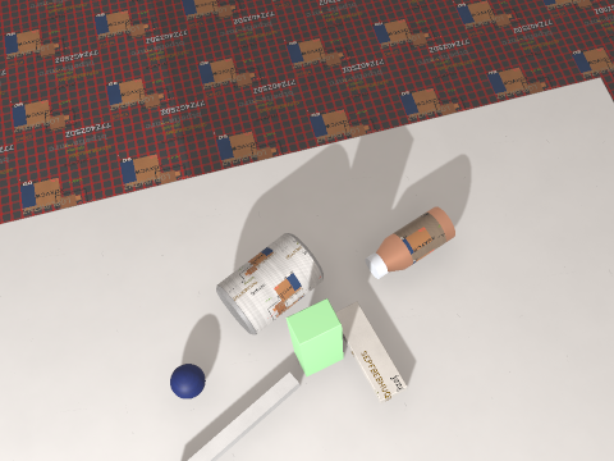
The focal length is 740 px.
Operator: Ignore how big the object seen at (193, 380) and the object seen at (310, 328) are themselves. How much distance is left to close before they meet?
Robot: about 11 cm
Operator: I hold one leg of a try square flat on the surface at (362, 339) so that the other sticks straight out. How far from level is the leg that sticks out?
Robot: about 90 degrees
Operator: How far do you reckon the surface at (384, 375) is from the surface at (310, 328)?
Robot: about 14 cm
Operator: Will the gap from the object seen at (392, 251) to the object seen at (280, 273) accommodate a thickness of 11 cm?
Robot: no
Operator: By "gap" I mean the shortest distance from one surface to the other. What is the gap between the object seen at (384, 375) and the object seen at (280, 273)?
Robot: about 4 cm
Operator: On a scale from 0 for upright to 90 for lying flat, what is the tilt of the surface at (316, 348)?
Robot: about 0 degrees
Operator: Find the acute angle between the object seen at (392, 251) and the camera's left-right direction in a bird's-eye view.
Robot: about 33 degrees
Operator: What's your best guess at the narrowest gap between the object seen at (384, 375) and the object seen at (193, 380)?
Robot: about 16 cm
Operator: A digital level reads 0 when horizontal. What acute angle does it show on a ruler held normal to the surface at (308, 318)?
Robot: about 90 degrees
